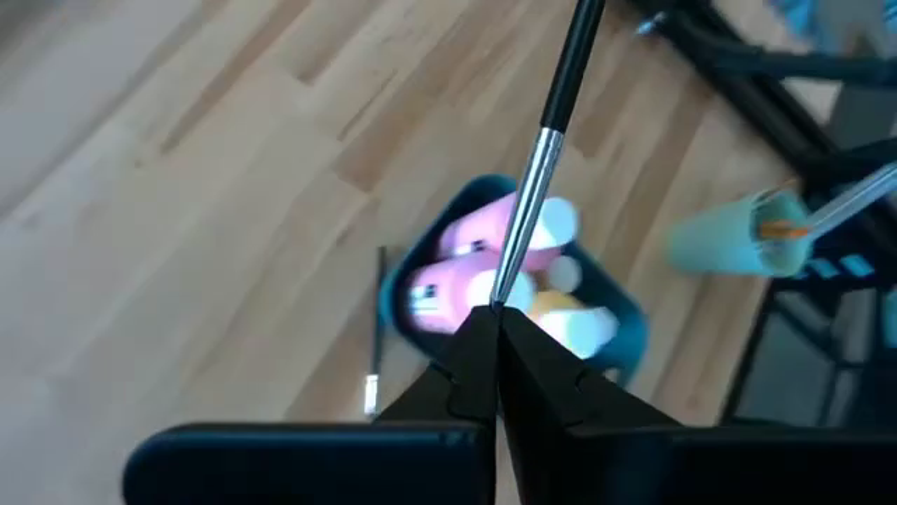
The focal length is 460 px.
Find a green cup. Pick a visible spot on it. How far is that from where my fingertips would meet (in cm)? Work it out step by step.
Where the fingertips would meet: at (493, 335), depth ~ 11.0 cm
Green cup: at (715, 244), depth ~ 43.6 cm
Forward = object depth - fingertip depth = 43.6 - 11.0 = 32.6 cm
Right of the fingertips ~ 24.5 cm
Down from the fingertips ~ -3.0 cm
Straight-line distance = sqrt(forward**2 + right**2 + down**2) = sqrt(32.6**2 + 24.5**2 + (-3.0)**2) = 40.9 cm
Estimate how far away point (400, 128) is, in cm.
39.7
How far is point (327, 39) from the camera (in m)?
0.380
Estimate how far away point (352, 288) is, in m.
0.369
